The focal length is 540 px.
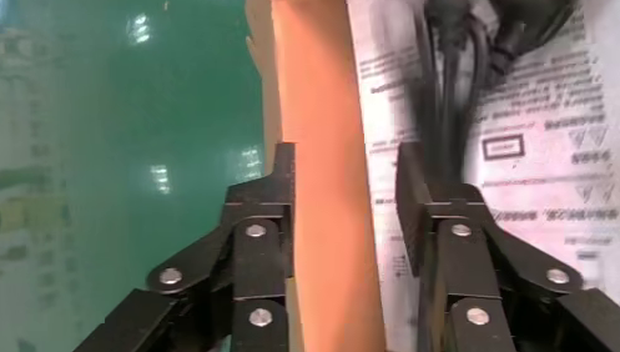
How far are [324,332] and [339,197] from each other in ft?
0.243

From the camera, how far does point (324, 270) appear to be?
0.986 feet

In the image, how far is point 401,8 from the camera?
306mm

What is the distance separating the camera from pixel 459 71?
0.903 feet

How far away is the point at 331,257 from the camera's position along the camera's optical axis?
0.305 m

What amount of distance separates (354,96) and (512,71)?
0.094m

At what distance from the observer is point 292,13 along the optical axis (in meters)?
0.295

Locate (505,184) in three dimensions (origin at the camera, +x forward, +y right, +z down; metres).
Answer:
(0.278, 0.100, 0.004)

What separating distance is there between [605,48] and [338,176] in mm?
150

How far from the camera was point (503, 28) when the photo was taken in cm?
26.5

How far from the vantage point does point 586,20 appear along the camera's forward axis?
0.797 feet

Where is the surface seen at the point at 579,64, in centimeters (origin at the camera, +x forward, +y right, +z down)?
(24.6, 12.4, -5.2)

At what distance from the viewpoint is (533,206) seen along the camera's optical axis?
0.269m

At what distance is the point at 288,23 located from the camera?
0.963ft

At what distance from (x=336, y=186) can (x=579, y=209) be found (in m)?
0.126

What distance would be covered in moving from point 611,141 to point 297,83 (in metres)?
0.157

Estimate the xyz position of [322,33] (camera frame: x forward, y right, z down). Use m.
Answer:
(0.308, 0.007, -0.082)
